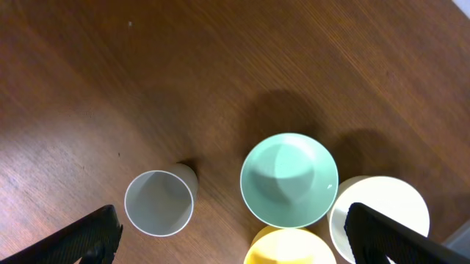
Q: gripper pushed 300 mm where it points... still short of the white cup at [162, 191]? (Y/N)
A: N
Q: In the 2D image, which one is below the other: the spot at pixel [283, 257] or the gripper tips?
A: the spot at pixel [283, 257]
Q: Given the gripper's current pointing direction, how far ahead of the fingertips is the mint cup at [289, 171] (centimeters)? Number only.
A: 21.0
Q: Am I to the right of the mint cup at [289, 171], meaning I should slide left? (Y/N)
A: N
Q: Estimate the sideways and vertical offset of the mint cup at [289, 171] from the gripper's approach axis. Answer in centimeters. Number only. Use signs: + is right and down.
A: (7.7, 12.7)
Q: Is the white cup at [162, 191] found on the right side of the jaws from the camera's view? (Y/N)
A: N
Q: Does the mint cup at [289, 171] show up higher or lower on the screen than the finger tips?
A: higher
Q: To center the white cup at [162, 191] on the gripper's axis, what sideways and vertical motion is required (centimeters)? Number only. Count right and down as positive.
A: (-10.6, 15.7)
